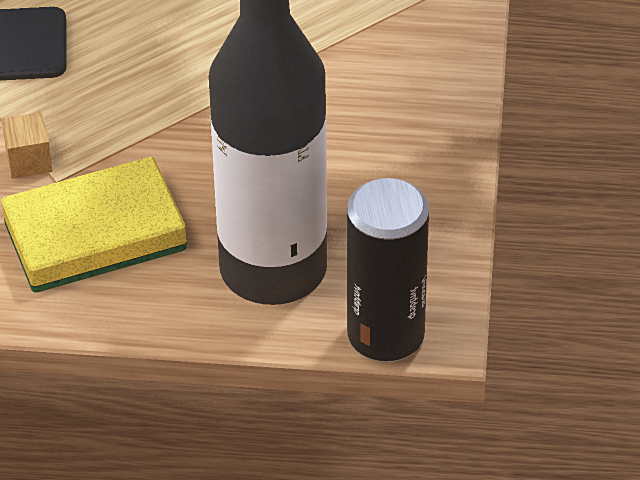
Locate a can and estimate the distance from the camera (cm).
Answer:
[387, 269], 168.9 cm

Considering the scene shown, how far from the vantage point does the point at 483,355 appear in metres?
1.77

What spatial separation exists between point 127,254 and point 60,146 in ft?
0.42

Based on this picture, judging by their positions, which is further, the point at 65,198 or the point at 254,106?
the point at 65,198

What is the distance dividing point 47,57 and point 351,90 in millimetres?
230

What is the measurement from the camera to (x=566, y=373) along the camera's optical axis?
2.94 meters

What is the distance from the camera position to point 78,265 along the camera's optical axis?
1804mm

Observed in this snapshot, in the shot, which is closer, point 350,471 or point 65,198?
point 65,198

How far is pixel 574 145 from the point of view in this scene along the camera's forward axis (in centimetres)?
317.4

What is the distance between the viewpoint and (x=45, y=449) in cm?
287.2

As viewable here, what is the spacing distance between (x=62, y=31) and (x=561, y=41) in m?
1.42

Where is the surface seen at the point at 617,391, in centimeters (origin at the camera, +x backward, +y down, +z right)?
(-292.0, 17.0, 33.4)

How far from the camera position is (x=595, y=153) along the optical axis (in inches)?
124.61

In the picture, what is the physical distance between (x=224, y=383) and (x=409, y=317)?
143 mm

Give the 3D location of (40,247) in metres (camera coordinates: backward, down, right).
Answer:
(-1.803, 0.005, -0.194)

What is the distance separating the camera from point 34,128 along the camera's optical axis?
6.131 feet

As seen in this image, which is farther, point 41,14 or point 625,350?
point 625,350

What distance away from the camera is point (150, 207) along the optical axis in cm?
182.7
